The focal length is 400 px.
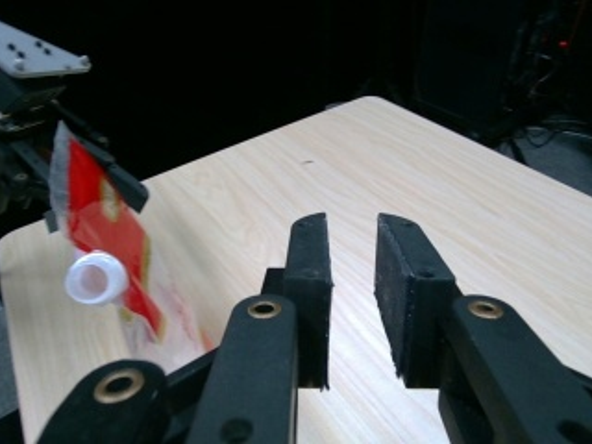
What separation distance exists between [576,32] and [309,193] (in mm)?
1740

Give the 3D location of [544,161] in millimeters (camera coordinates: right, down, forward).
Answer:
(1004, -243, 1560)

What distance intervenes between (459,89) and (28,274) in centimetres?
151.6

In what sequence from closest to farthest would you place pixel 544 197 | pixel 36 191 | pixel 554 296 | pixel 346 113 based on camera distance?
1. pixel 36 191
2. pixel 554 296
3. pixel 544 197
4. pixel 346 113

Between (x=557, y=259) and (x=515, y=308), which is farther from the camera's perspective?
(x=557, y=259)

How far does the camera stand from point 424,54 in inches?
58.38

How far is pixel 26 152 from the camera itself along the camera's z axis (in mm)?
295

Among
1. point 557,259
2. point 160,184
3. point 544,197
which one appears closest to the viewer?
point 557,259

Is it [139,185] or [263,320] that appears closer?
[263,320]

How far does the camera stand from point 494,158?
53.5 cm

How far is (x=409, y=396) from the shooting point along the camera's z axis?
305 mm

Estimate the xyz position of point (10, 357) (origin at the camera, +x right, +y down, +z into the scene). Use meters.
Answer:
(-0.735, 0.351, 1.071)

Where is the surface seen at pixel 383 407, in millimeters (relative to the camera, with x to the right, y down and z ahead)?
(67, 141, 301)

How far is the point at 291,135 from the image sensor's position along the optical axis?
2.024 feet

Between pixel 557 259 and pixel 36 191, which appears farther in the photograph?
pixel 557 259

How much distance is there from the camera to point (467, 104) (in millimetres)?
1532

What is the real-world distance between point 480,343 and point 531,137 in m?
1.95

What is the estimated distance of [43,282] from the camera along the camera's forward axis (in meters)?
0.43

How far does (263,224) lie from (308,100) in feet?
4.12

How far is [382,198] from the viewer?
0.49 meters

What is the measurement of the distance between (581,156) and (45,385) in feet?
6.18

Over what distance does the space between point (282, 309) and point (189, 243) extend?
40.3cm

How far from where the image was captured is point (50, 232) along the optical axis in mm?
489
